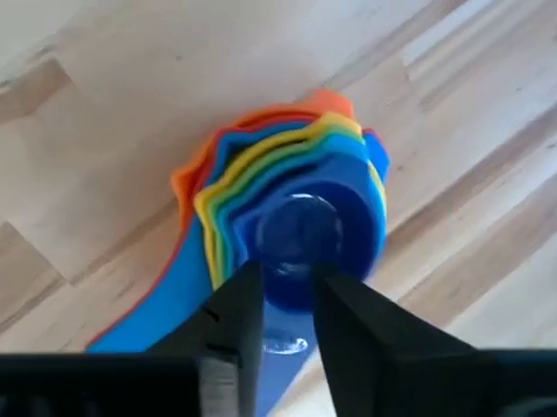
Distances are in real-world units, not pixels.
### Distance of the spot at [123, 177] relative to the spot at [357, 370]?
I'd say 0.146 meters.

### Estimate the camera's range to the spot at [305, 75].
The depth is 0.195 meters.

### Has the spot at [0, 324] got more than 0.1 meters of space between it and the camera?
Yes

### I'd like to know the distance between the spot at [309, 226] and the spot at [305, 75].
Somewhere around 0.095 meters.

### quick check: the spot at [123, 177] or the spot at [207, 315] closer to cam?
The spot at [207, 315], by the look of it.

